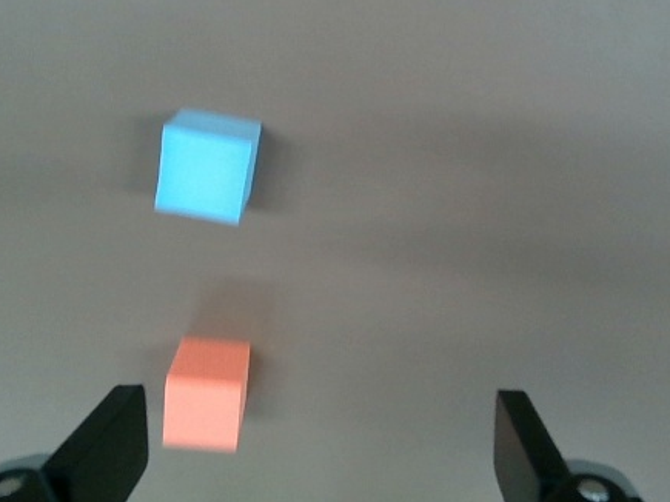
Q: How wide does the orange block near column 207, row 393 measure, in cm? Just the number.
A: 6.4
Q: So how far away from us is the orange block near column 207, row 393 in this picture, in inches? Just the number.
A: 18.9
